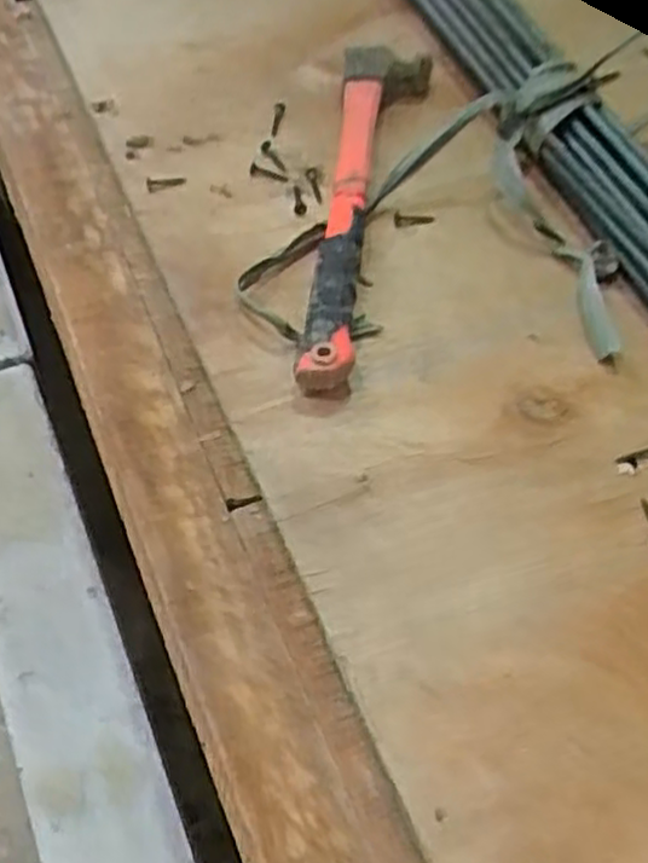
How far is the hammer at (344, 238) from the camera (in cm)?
49.6
